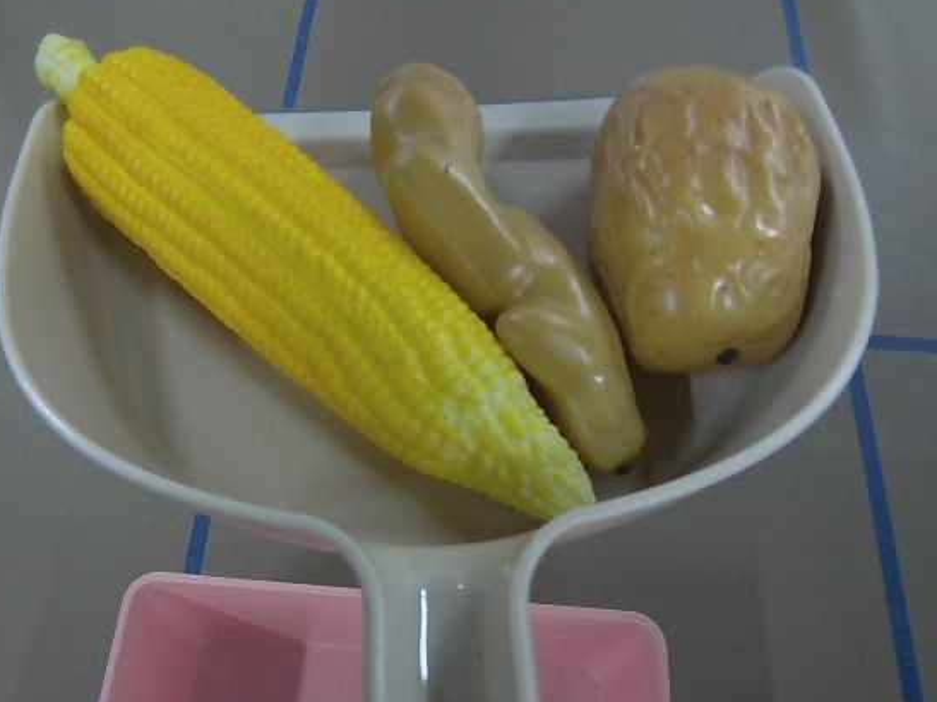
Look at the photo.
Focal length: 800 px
[request] Suppose the potato gets nudged to the right in the picture; would it end up more centred?
1: no
2: yes
[reply] 1
[request] Were this image turned on its side counterclockwise, would the potato be shown above or below the corn cob?
1: below
2: above
[reply] 2
[request] If someone accidentally deleted half the image and the corn cob vanished, which half went, left or right?
1: left
2: right
[reply] 1
